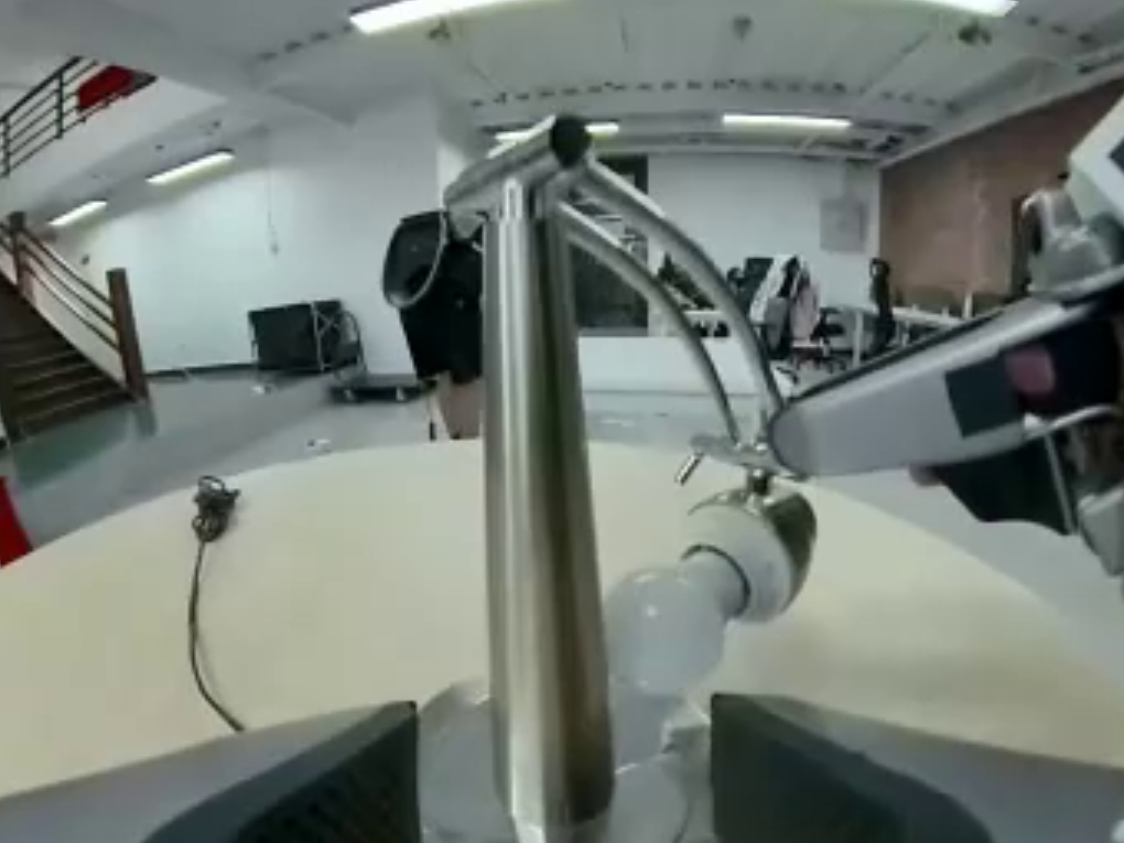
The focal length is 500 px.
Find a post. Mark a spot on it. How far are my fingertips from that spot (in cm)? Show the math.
Where the fingertips would meet: pixel (602, 695), depth ≈ 11.0 cm
Post: pixel (540, 520), depth ≈ 13.2 cm
Forward = object depth − fingertip depth = 13.2 − 11.0 = 2.2 cm
Right of the fingertips ≈ -1.5 cm
Down from the fingertips ≈ -3.9 cm
Total distance = √(forward² + right² + down²) = √(2.2² + (-1.5)² + (-3.9)²) = 4.7 cm
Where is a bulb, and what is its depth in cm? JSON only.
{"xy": [666, 619], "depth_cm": 16.5}
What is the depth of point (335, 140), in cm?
397.7
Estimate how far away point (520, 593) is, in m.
0.138
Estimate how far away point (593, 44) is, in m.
3.202
